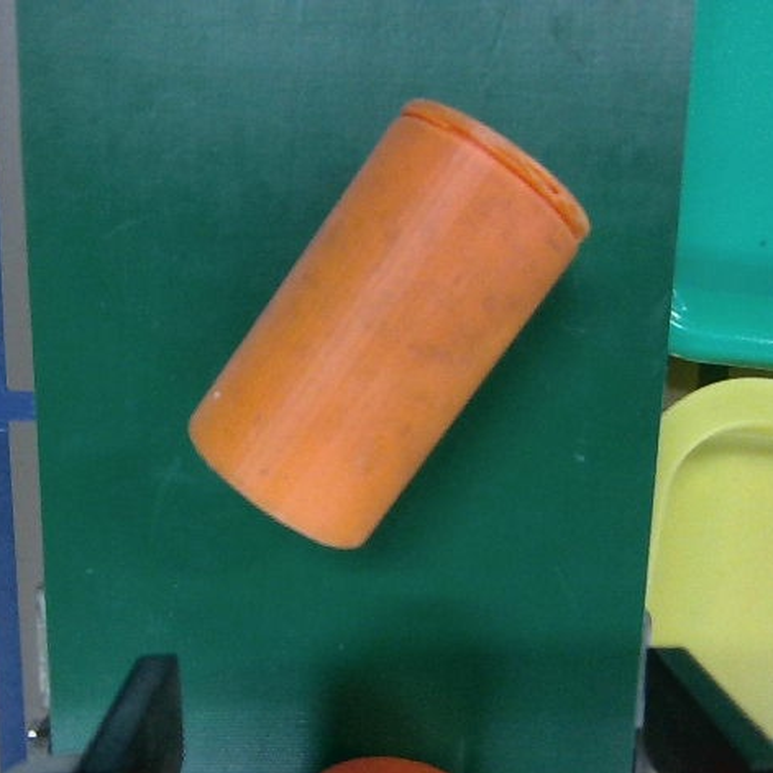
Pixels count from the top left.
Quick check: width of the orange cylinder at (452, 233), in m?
The physical width of the orange cylinder at (452, 233) comes out to 0.042 metres.

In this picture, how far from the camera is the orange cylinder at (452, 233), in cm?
From the lens, the orange cylinder at (452, 233) is about 13.3 centimetres away.

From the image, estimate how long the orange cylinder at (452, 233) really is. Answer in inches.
At its longest, the orange cylinder at (452, 233) measures roughly 3.1 inches.

